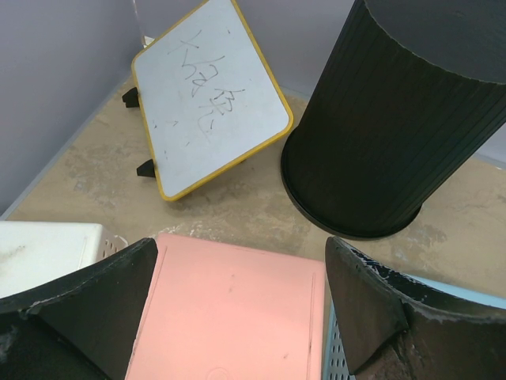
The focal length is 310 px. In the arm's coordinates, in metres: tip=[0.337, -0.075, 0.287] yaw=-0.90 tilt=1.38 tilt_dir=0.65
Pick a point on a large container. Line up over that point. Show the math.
Large container: at (408, 99)
Going straight down, the gripper lands at: (227, 313)
Gap right in the image ≈ 0.142 m
Gap up in the image ≈ 0.148 m
Image right, in the arm's axes = (cos(yaw), sin(yaw)) = (cos(-0.90), sin(-0.90)) = (0.622, -0.783)
Image up, in the arm's axes = (-sin(yaw), cos(yaw)) = (0.783, 0.622)
Move = gap right × image right + gap up × image up = 0.142 × (0.622, -0.783) + 0.148 × (0.783, 0.622) = (0.204, -0.019) m
Target = tip + move = (0.337, -0.075) + (0.204, -0.019) = (0.541, -0.094) m
Distance to move = √(0.204² + (-0.019)²) = 0.205 m
Lined up before moving (within 0.02 m)? 0.205 ≥ 0.02, so no
